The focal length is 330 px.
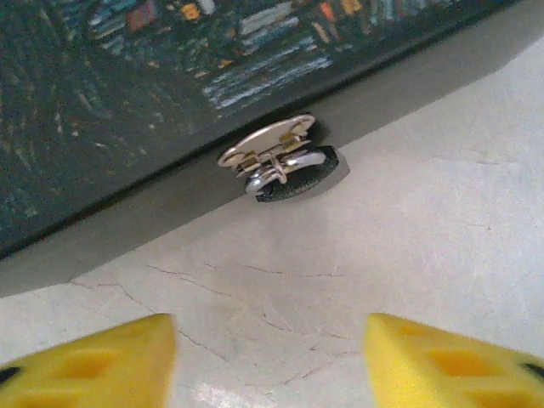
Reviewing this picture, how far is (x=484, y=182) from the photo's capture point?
0.143m

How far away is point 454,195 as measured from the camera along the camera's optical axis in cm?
14.3

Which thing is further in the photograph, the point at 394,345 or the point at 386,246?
the point at 386,246

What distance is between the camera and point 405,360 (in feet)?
0.225

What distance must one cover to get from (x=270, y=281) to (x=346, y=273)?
3.3 centimetres

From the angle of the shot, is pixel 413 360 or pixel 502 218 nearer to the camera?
pixel 413 360

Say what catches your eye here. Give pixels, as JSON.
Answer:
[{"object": "padlock", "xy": [285, 161]}, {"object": "night-sky box", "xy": [127, 93]}]

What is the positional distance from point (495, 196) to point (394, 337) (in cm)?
10.2

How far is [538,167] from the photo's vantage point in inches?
5.56

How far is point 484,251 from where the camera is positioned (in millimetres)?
141

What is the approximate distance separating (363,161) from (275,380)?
0.339 feet

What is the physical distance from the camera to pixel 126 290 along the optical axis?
0.152 metres

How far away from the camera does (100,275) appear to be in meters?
0.153

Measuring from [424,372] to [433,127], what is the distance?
115 mm

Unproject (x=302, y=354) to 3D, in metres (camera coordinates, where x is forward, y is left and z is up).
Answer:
(0.144, -0.015, -0.065)

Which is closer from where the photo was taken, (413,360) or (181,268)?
(413,360)

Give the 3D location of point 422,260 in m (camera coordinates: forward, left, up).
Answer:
(0.143, -0.066, -0.024)

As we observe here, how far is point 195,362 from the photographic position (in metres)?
0.147
